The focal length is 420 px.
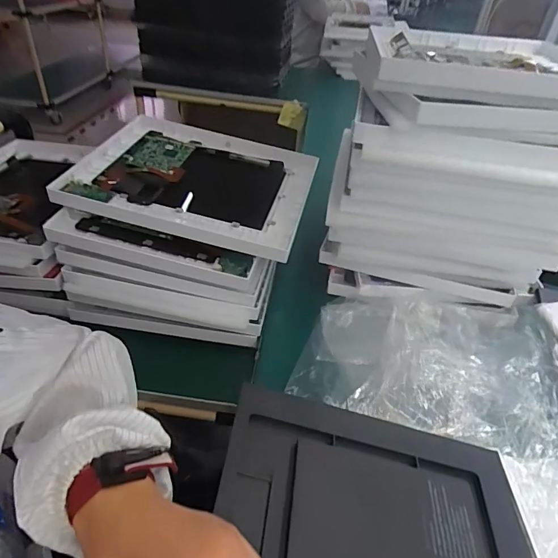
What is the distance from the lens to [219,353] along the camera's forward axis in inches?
21.35

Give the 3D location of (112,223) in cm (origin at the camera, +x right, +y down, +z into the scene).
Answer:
(-21.0, -7.0, 52.8)

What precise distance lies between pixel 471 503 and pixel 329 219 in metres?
0.300

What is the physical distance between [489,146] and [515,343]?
0.786 ft

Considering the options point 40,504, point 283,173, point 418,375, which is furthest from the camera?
point 283,173

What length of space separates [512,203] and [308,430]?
294mm

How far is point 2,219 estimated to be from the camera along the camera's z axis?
1.846ft

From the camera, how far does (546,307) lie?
1.633 feet

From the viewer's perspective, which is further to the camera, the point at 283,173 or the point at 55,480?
the point at 283,173

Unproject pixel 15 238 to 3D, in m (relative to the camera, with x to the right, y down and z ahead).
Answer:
(-0.339, -0.052, 0.540)

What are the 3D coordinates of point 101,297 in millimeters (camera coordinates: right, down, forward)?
(-212, 23, 501)

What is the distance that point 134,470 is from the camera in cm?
27.8

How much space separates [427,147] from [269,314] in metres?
0.279

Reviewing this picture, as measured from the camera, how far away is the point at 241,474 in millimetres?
323

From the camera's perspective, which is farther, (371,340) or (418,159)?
(371,340)

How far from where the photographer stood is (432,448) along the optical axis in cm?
37.5

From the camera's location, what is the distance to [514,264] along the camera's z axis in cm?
47.0

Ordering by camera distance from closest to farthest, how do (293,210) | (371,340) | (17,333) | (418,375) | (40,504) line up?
1. (40,504)
2. (17,333)
3. (418,375)
4. (371,340)
5. (293,210)

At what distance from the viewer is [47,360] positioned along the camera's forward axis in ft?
1.039

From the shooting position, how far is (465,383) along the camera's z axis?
43.8 cm

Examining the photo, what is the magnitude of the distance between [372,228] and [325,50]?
1.435 meters

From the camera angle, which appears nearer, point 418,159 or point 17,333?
point 17,333

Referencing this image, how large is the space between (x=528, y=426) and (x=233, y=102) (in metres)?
1.279
